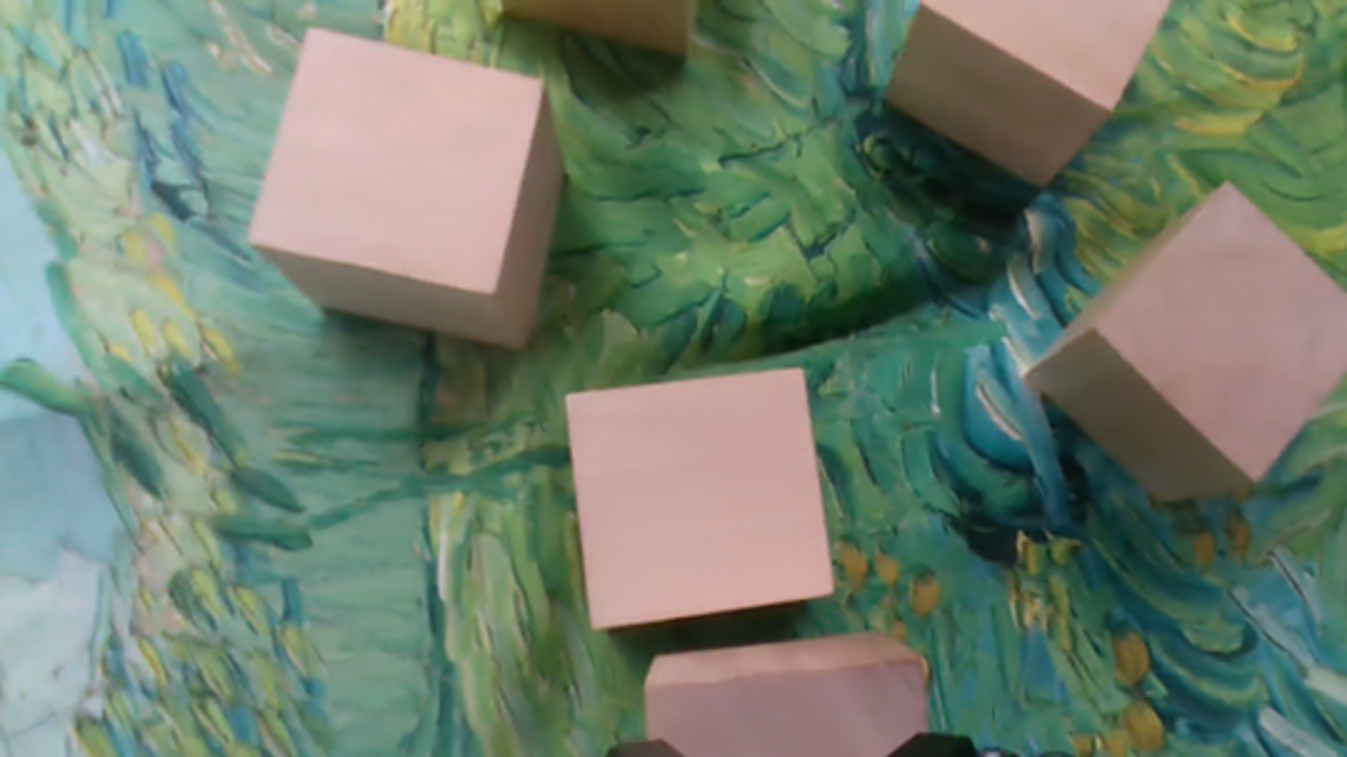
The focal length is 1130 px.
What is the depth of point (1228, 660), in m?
0.35
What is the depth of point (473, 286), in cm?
27.8
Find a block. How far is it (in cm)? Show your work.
Location: (1208, 351)
Edge pixels: (1114, 457), (1301, 252)
Span in pixels = √((1301 − 1114)² + (457 − 252)²) = 277 px
True span ≈ 7.8 cm
Depth = focal length × true span / span in pixels = 1130 × 7.8 / 277 = 31.8 cm
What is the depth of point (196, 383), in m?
0.32
